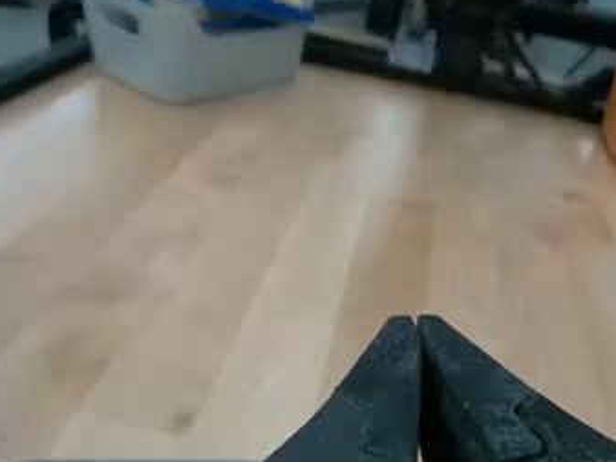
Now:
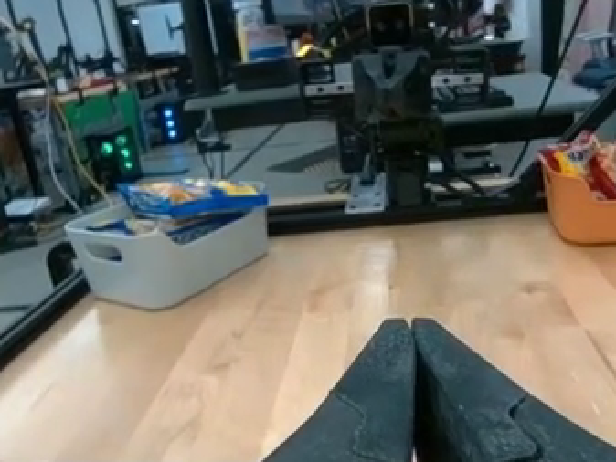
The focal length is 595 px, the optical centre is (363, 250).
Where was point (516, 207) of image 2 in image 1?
[568, 109]
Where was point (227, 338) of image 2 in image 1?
[238, 154]
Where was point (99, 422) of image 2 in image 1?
[84, 203]
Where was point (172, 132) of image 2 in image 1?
out of view
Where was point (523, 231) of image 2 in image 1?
[570, 136]
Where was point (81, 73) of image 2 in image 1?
out of view
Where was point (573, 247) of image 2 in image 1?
out of view
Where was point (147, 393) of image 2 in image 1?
[141, 187]
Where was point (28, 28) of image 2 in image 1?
out of view
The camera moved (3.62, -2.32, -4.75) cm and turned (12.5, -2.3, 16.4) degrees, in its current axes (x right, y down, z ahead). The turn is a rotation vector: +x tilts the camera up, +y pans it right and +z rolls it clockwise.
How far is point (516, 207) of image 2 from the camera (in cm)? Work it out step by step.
Same point in image 1: (568, 109)
Lens distortion: small
Corrected for the turn = (568, 109) rotated by (-12.5, 2.3, -16.4) degrees = (558, 185)
Disparity in x = 558 − 516 = 42 px
Pixels from centre = 558 − 363 = 195 px
Depth = (focal length × move right − pixels from centre × move ahead) / disparity = (595 × 3.62 − 195 × (-4.75)) / 42 = (2153.9 − (-926.25)) / 42 = 3080.15 / 42 = 73.3 cm
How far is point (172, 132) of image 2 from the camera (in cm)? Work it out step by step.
Same point in image 1: out of view, so can't triangulate
Depth ≈ 594.8 cm
